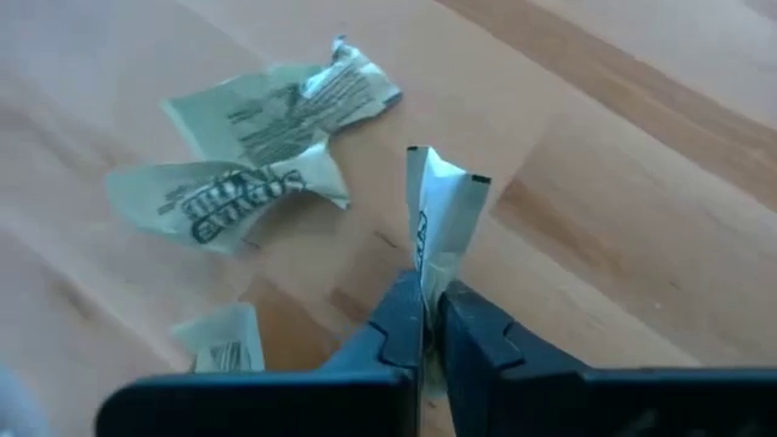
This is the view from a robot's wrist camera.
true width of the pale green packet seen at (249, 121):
0.023 m.
